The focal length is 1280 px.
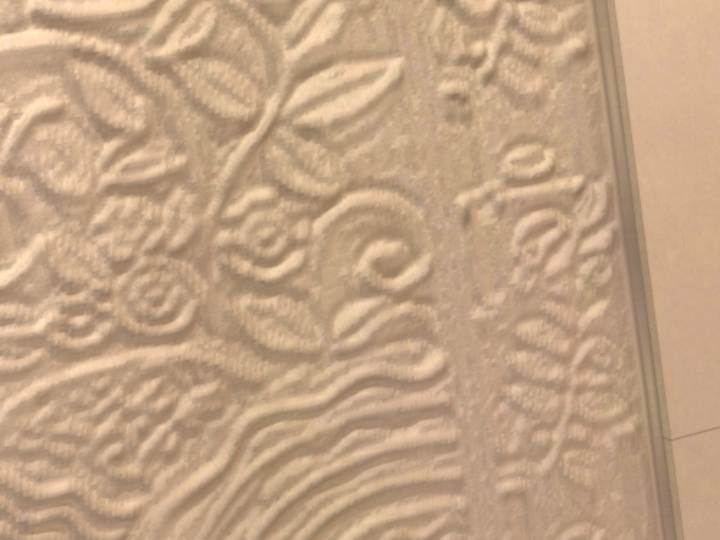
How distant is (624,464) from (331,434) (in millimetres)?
335

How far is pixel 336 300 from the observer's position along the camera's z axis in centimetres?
126

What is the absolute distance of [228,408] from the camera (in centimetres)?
124

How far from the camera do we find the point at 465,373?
1.31 meters

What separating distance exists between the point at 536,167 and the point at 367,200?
0.19m

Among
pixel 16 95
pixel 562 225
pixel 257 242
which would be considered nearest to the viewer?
pixel 16 95

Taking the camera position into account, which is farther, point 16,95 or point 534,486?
point 534,486

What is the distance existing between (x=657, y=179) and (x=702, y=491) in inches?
13.5

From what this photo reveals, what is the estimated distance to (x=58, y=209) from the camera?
117 cm

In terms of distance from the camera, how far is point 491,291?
4.30 ft

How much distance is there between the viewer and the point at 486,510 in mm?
1325

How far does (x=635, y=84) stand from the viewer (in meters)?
1.31

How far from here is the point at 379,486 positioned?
1.28m

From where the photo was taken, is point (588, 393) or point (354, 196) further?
point (588, 393)

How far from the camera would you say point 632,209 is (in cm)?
134

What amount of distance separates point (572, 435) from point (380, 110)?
0.40 meters

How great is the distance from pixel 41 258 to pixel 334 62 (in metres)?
0.34

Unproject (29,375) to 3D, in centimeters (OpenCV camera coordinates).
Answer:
(-30, 10, 117)

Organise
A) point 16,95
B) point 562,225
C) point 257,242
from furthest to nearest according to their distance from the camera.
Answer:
point 562,225 → point 257,242 → point 16,95

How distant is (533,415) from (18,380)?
522mm

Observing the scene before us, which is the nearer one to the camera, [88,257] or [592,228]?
[88,257]

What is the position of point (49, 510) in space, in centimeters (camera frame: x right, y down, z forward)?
(-29, 22, 118)

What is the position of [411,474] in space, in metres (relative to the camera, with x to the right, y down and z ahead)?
(0.05, 0.21, 1.30)
